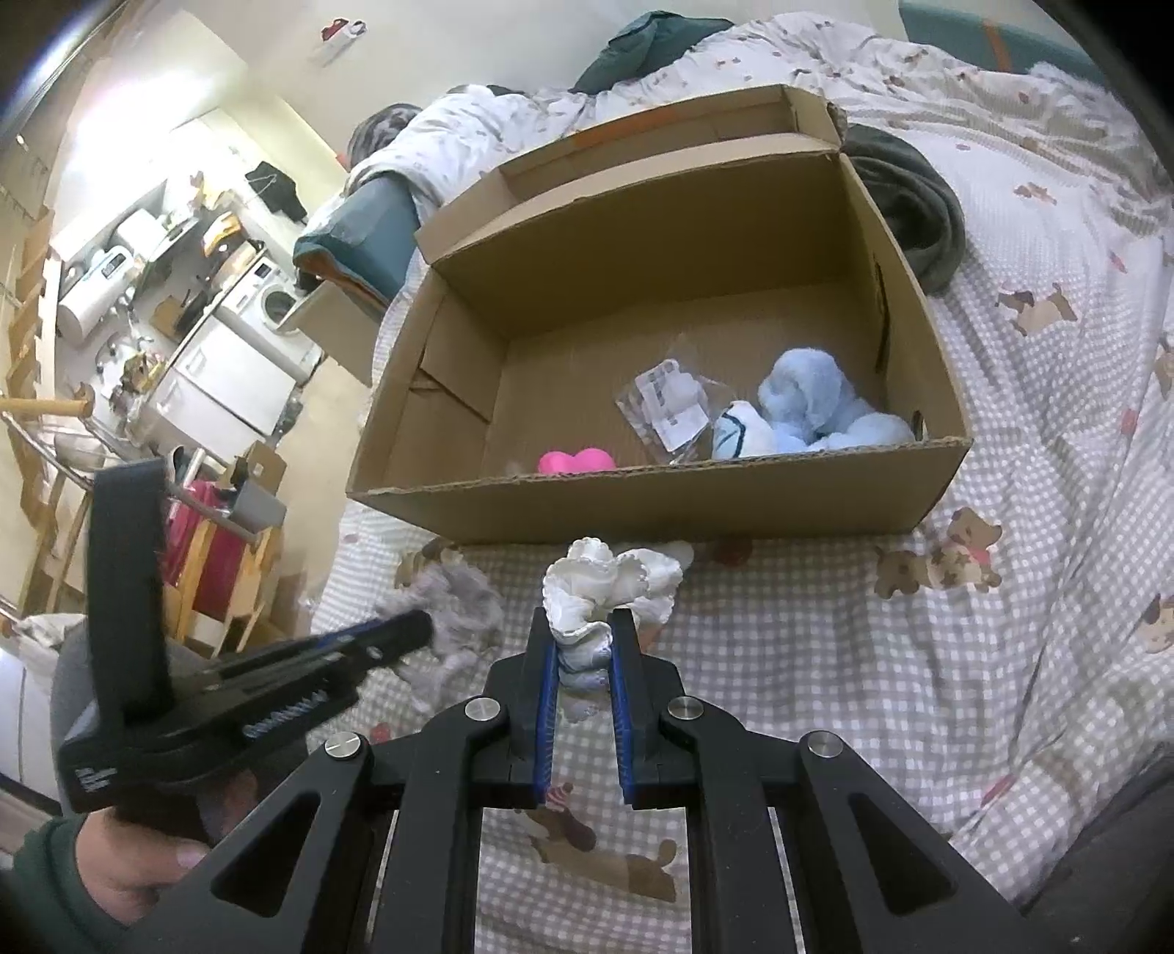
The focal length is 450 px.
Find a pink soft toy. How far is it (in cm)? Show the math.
Pixel: (588, 459)
Edge pixels: (538, 464), (612, 458)
Size in pixels = sqrt((612 - 538)^2 + (464 - 458)^2) = 74 px
True size ≈ 4.2 cm
Distance from the camera = focal length * true size / size in pixels = 450 * 4.2 / 74 = 25.5 cm
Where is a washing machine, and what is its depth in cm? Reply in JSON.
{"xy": [254, 310], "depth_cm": 205.8}
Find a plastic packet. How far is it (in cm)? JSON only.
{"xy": [670, 405], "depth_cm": 25.4}
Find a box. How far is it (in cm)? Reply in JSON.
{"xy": [723, 223], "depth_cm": 22.1}
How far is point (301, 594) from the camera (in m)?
1.326
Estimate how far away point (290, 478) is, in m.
1.822
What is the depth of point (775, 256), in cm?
23.6
